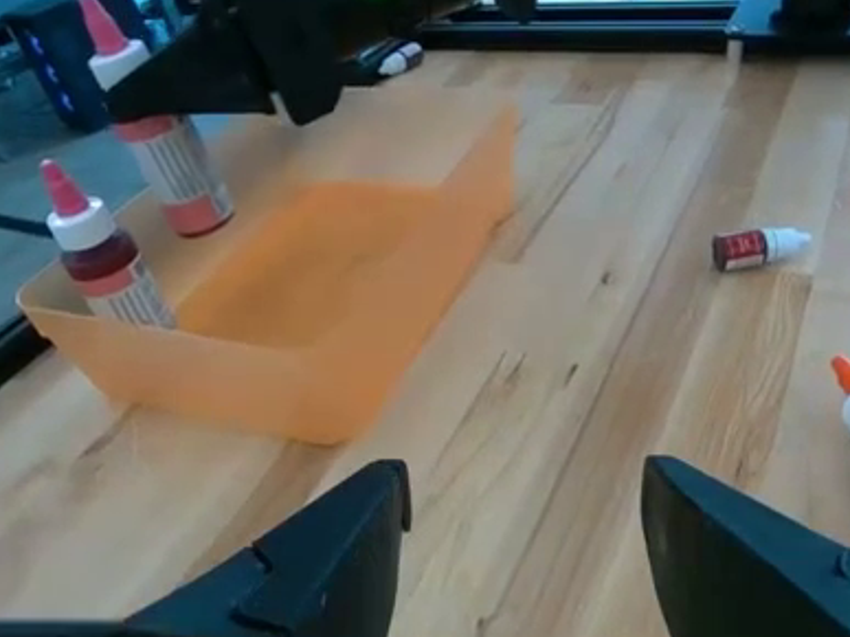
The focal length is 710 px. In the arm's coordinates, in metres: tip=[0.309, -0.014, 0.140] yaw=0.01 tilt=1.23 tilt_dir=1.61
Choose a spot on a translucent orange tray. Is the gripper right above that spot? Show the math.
Translucent orange tray: pixel (330, 275)
Where the gripper would land: below the picture
Error right in the picture ≈ -0.105 m
Error up in the picture ≈ 0.300 m
Picture right, in the arm's axes = (cos(yaw), sin(yaw)) = (cos(0.01), sin(0.01)) = (1.000, 0.010)
Picture up, in the arm's axes = (-sin(yaw), cos(yaw)) = (-0.010, 1.000)
Move = error right × picture right + error up × picture up = -0.105 × (1.000, 0.010) + 0.300 × (-0.010, 1.000) = (-0.108, 0.299) m
Goal = tip + move = (0.309, -0.014) + (-0.108, 0.299) = (0.201, 0.285) m
Length of the move = √((-0.108)² + 0.299²) = 0.318 m
Lined up (within 0.02 m)? 0.318 ≥ 0.02, so no
